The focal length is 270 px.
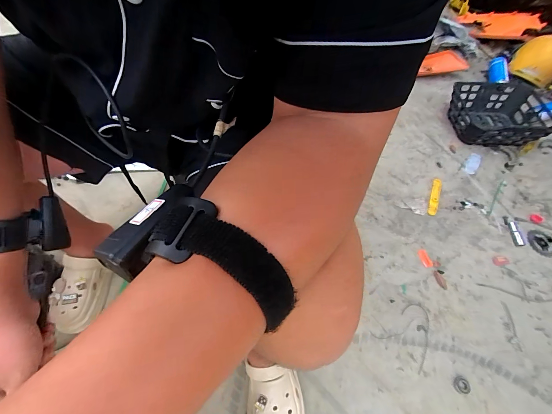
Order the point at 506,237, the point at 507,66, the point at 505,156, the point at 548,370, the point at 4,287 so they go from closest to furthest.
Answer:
1. the point at 4,287
2. the point at 548,370
3. the point at 506,237
4. the point at 505,156
5. the point at 507,66

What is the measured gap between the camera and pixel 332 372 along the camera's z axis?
633 millimetres

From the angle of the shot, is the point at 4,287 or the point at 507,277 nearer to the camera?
the point at 4,287

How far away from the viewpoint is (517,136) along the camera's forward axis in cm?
89.9

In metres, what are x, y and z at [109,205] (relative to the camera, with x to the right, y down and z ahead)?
(-0.516, -0.005, 0.821)

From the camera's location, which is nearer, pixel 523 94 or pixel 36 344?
pixel 36 344

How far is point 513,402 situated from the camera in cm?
60.7

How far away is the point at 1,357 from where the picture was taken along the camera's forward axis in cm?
28.2

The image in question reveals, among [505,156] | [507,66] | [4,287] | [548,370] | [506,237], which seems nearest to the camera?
[4,287]

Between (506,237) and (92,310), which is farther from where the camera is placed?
(506,237)

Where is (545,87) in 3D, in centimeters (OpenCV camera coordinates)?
(112.6, -49.9, 111.1)

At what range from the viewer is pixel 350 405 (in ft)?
1.97

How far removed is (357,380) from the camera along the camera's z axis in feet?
2.05

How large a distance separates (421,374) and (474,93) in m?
0.99

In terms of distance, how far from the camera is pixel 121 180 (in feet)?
2.71

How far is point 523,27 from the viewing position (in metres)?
1.21

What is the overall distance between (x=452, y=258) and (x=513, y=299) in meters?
0.18

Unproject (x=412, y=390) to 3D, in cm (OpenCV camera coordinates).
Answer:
(31.6, 42.7, 61.7)

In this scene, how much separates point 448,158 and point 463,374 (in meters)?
0.67

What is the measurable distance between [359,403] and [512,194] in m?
0.82

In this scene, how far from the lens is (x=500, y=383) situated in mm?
623

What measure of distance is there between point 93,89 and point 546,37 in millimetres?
1616

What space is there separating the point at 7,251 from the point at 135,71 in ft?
0.81
